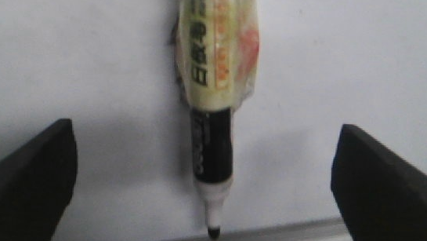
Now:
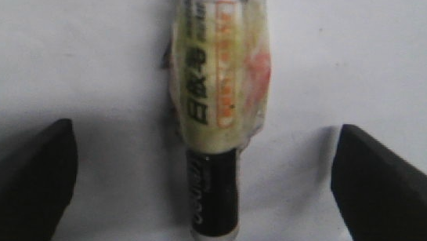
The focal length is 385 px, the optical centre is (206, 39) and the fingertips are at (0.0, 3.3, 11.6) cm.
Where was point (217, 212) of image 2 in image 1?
[215, 161]
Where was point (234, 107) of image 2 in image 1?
[228, 71]
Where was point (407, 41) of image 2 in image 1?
[373, 21]
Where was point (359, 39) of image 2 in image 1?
[333, 20]
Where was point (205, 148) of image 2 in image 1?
[205, 106]
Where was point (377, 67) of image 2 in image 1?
[348, 43]
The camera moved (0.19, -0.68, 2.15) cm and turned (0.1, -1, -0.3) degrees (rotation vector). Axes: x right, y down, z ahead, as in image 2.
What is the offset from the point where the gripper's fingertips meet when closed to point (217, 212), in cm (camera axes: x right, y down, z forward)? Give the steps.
Same point in image 1: (215, 161)
Lens distortion: small
Corrected for the turn = (215, 161) rotated by (-0.1, 1, 0.3) degrees = (221, 162)
Shift in y = 162 - 212 = -50 px
Pixels from centre = 162 - 39 = 123 px
Depth = (focal length * move down - pixels from centre * move ahead) / shift = (385 * (-0.68) - 123 * 2.15) / (-50) = (-261.8 - 264.45) / (-50) = -526.25 / (-50) = 10.5 cm
Right of the camera = (x - centre x) * depth / focal length = (217 - 206) * 10.5 / 385 = 0.3 cm
Down from the camera = (y - centre y) * depth / focal length = (212 - 39) * 10.5 / 385 = 4.7 cm
Offset = (right, down, depth) - fingertips = (0.3, 4.7, 10.5) - (0.0, 3.3, 11.6) = (0.3, 1.4, -1.1) cm
If I closed now, would that point be between the fingertips? yes
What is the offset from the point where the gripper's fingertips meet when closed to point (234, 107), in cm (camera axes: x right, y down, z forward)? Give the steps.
Same point in image 1: (228, 71)
Lens distortion: small
Corrected for the turn = (228, 71) rotated by (-0.1, 1, 0.3) degrees = (235, 72)
Shift in y = 72 - 107 = -35 px
Pixels from centre = 72 - 39 = 33 px
Depth = (focal length * move down - pixels from centre * move ahead) / shift = (385 * (-0.68) - 33 * 2.15) / (-35) = (-261.8 - 70.95) / (-35) = -332.75 / (-35) = 9.5 cm
Right of the camera = (x - centre x) * depth / focal length = (234 - 206) * 9.5 / 385 = 0.7 cm
Down from the camera = (y - centre y) * depth / focal length = (107 - 39) * 9.5 / 385 = 1.7 cm
Offset = (right, down, depth) - fingertips = (0.7, 1.7, 9.5) - (0.0, 3.3, 11.6) = (0.7, -1.6, -2.1) cm
If I closed now, would that point be between the fingertips? no
